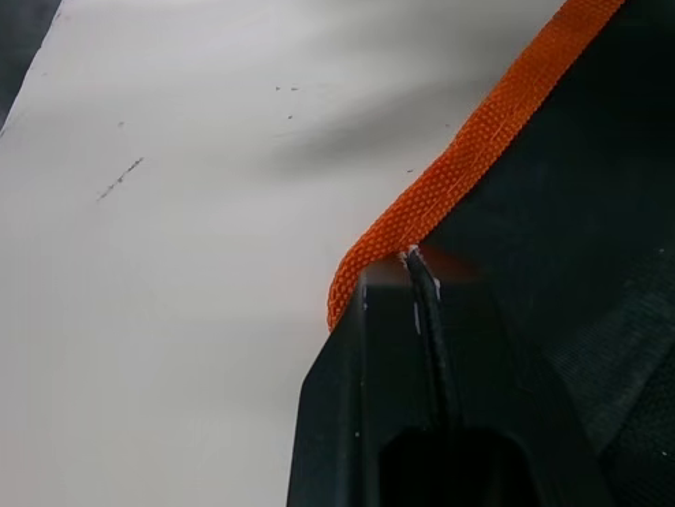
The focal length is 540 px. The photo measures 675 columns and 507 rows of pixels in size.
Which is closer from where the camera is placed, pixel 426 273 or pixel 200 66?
pixel 426 273

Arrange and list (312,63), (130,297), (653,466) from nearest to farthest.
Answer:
(653,466)
(130,297)
(312,63)

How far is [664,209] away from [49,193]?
13.7cm

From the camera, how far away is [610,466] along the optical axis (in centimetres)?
7.9

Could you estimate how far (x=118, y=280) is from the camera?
0.112 meters

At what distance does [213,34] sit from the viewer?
0.152 m

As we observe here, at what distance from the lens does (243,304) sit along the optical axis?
10.1 cm

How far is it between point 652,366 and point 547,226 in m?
0.031

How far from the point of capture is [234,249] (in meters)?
0.109

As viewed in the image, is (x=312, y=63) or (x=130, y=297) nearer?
(x=130, y=297)

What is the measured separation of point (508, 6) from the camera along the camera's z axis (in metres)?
0.127

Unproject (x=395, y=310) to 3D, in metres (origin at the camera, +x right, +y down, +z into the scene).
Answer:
(0.008, 0.008, 0.071)

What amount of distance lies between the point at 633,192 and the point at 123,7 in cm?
16.0

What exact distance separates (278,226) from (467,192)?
0.128 ft

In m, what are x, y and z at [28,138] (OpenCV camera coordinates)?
(-0.084, -0.031, 0.145)

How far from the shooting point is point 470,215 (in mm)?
105

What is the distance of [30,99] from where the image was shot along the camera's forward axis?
0.509ft

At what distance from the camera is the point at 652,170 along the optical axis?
0.340ft

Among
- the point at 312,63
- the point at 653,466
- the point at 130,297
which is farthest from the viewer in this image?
the point at 312,63

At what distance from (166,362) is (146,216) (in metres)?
0.037

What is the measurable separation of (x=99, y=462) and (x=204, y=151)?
70 millimetres

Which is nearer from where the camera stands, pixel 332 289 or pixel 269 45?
pixel 332 289

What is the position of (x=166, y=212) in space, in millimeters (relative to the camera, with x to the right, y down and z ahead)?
(-38, -9, 119)
